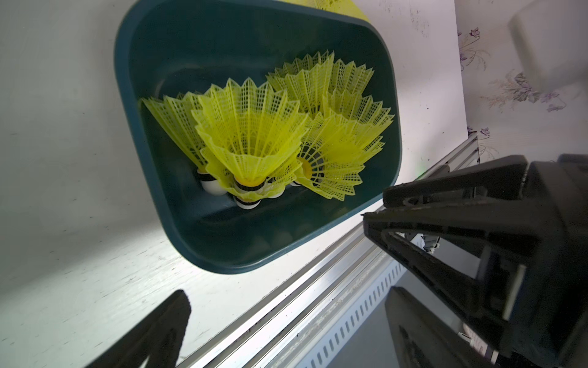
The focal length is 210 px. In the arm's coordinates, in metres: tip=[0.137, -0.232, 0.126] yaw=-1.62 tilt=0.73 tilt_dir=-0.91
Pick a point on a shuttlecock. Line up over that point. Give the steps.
Shuttlecock: at (252, 124)
Spot straight below the gripper: (249, 263)
Offset right in the picture ≈ 0.008 m
Offset up in the picture ≈ 0.087 m
Picture right, in the arm's axes = (cos(yaw), sin(yaw)) = (cos(-1.62), sin(-1.62)) = (-0.049, -0.999)
Picture up, in the arm's axes = (-sin(yaw), cos(yaw)) = (0.999, -0.049)
Move = offset right × picture right + offset up × picture up = 0.008 × (-0.049, -0.999) + 0.087 × (0.999, -0.049) = (0.087, -0.012) m
Goal = tip + move = (0.137, -0.232) + (0.087, -0.012) = (0.224, -0.244) m
Distance to move = √(0.087² + (-0.012)²) = 0.088 m
Lined up already (within 0.02 m)? 0.088 ≥ 0.02, so no
